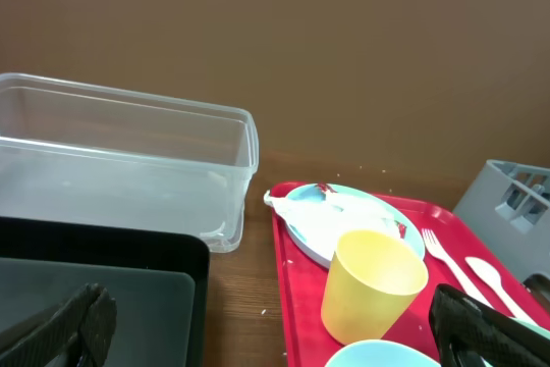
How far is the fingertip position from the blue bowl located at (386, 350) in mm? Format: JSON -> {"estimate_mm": 189}
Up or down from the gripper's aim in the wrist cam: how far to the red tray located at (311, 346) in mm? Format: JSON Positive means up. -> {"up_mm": -174}
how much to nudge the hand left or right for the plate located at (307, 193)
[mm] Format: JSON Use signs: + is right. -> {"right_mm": 49}
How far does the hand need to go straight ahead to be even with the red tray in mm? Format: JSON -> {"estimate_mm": 120}
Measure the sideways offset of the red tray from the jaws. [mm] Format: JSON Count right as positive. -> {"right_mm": 33}
